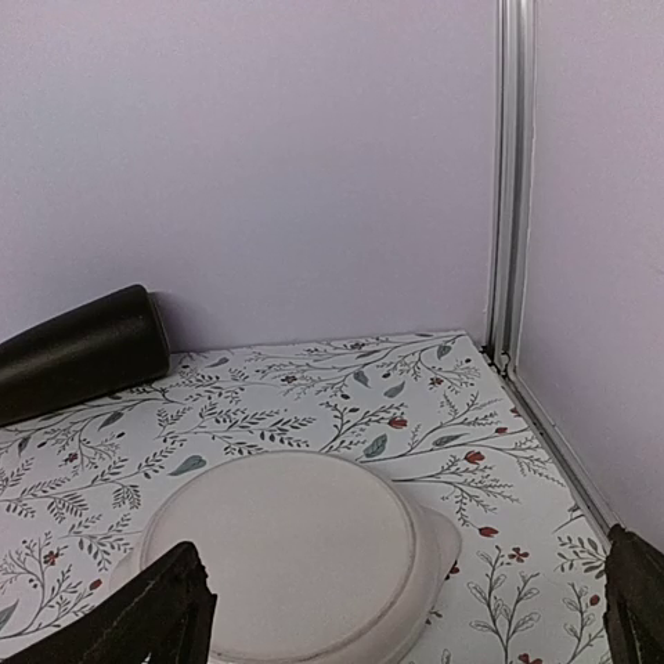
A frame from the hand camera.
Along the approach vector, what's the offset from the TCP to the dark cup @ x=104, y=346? 27.8 cm.
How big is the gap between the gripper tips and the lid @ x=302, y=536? 17.3 cm.
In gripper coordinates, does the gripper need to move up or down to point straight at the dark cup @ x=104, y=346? Down.
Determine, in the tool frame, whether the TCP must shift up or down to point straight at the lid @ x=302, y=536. Down.
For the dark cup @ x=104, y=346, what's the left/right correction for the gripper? 27.6 cm to the left.
